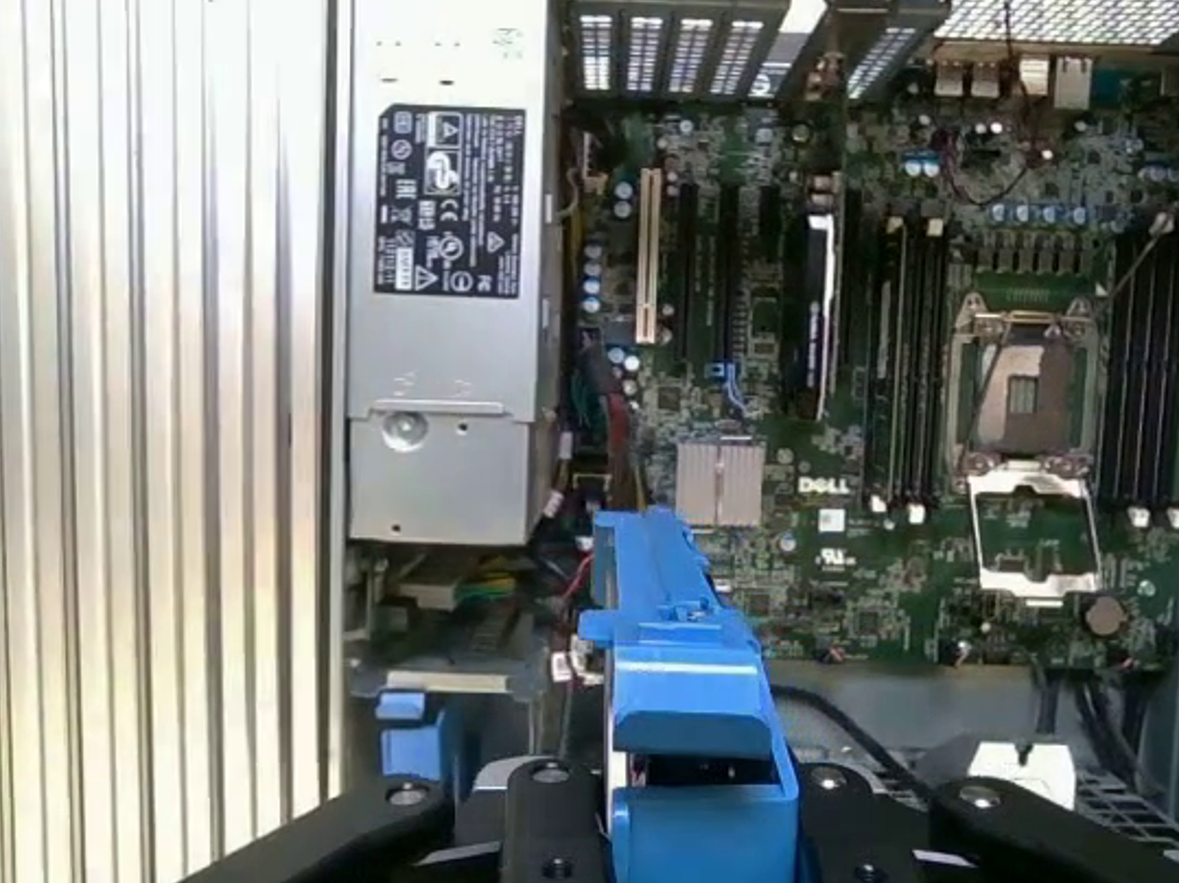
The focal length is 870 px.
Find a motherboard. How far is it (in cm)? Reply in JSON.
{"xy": [869, 328], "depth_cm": 44.7}
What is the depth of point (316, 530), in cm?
30.9
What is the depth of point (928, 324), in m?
0.445
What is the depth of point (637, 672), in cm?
11.8
